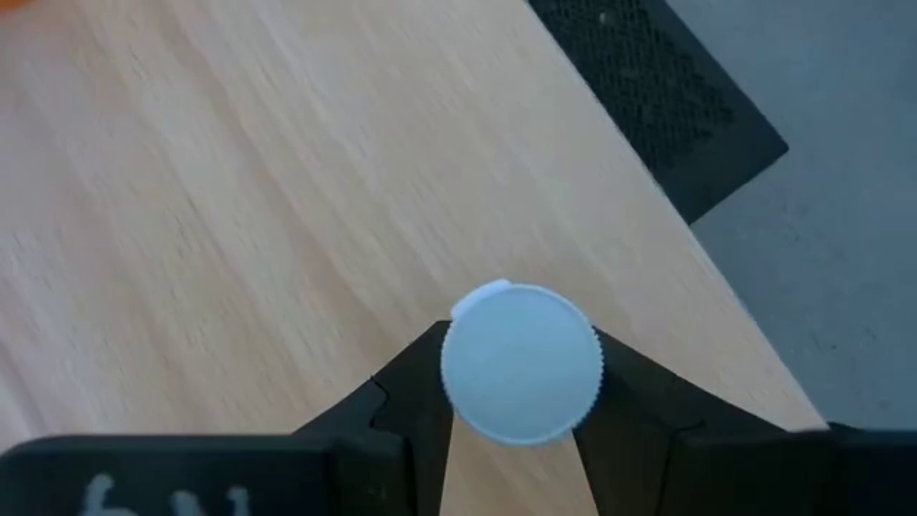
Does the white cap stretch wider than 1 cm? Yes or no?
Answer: Yes.
